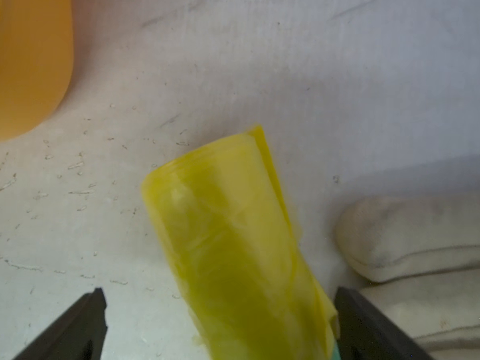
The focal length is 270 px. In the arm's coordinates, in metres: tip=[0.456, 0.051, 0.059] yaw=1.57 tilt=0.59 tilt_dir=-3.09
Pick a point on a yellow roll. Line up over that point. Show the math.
Yellow roll: at (223, 235)
Where the gripper would land: (218, 306)
Gap right in the image: about 0.001 m
Gap up in the image: about 0.024 m
Image right, in the arm's axes = (cos(yaw), sin(yaw)) = (cos(1.57), sin(1.57)) = (0.001, 1.000)
Image up, in the arm's axes = (-sin(yaw), cos(yaw)) = (-1.000, 0.001)
Move = gap right * image right + gap up * image up = 0.001 * (0.001, 1.000) + 0.024 * (-1.000, 0.001) = (-0.024, 0.001) m
Target = tip + move = (0.456, 0.051) + (-0.024, 0.001) = (0.432, 0.052) m
Distance to move = sqrt((-0.024)^2 + 0.001^2) = 0.024 m
Already lined up (within 0.02 m)? 0.024 >= 0.02, so no
